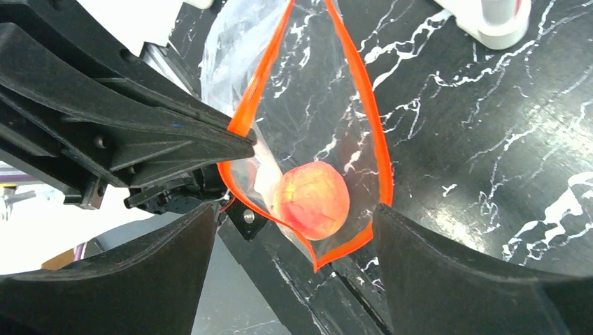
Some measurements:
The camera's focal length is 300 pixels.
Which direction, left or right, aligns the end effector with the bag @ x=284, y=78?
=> Going by the photo, left.
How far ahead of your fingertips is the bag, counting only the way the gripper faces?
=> Roughly 26.3 centimeters.
